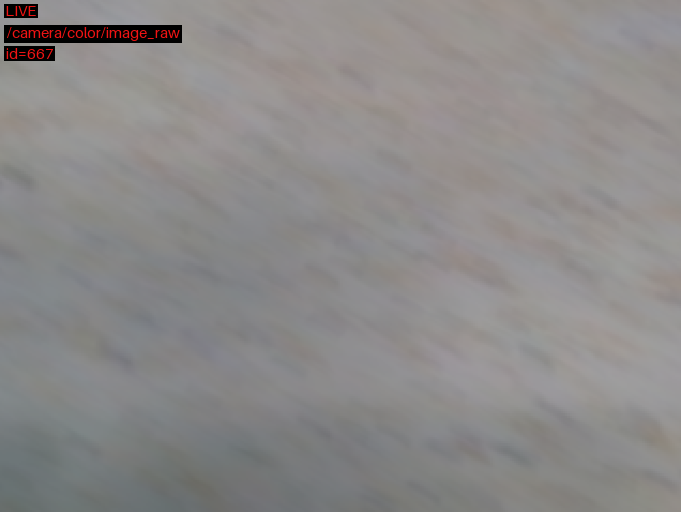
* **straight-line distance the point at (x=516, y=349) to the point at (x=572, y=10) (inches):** 5
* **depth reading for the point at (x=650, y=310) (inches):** 9
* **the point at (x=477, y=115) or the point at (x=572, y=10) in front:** point at (x=477, y=115)
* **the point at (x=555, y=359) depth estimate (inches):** 8
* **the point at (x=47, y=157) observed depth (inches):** 9
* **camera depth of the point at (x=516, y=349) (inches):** 8
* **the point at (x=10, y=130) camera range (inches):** 9
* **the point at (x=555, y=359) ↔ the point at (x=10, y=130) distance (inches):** 6
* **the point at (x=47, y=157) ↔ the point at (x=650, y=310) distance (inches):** 6
